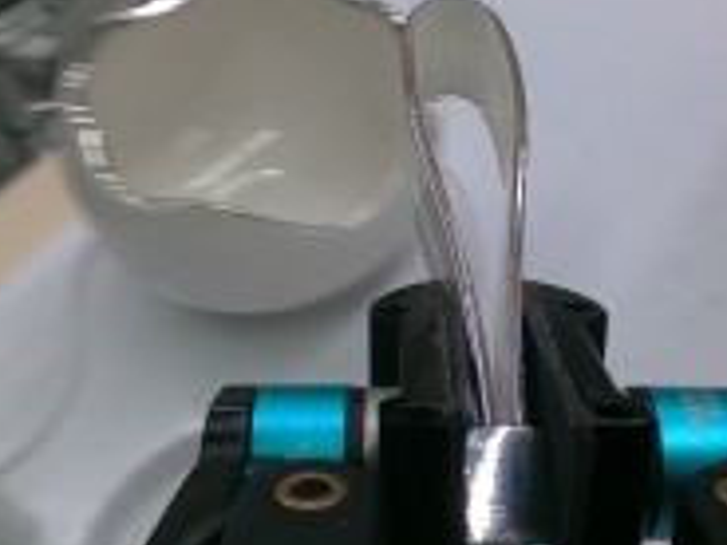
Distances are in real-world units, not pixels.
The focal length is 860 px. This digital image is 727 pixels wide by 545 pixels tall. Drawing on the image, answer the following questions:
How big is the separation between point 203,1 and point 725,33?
266 millimetres

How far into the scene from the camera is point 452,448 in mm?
79

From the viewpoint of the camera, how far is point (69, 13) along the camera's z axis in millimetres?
1978

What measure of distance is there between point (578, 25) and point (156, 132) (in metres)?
0.244

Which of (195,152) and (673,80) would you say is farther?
(673,80)

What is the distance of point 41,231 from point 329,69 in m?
0.168

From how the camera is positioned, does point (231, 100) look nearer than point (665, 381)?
No

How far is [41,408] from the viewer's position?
32.3 centimetres

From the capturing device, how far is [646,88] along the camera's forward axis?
41.1 centimetres

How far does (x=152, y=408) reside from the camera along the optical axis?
31.2cm

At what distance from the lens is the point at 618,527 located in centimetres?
7.8

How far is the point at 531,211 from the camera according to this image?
1.205 feet

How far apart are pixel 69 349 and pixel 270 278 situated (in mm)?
103

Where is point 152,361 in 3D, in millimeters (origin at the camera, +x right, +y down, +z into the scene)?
(-80, 34, 328)

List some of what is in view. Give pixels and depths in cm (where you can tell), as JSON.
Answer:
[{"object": "metal spoon", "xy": [468, 140]}, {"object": "white bowl", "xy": [231, 140], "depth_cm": 35.3}]

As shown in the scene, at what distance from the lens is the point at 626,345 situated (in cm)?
31.2

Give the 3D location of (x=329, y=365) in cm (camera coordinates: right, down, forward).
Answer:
(-1.2, 3.4, 31.1)

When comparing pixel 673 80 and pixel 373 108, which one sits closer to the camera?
pixel 373 108
